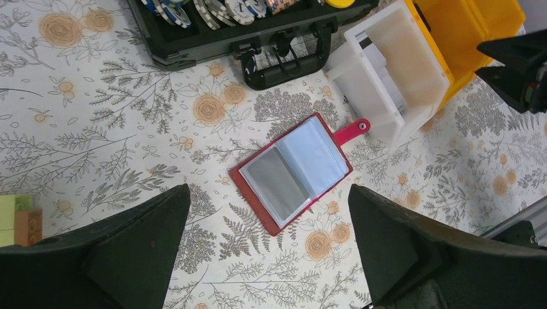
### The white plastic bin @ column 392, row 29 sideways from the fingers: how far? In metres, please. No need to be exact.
right 0.17

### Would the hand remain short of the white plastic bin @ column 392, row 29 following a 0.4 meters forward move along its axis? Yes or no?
No.

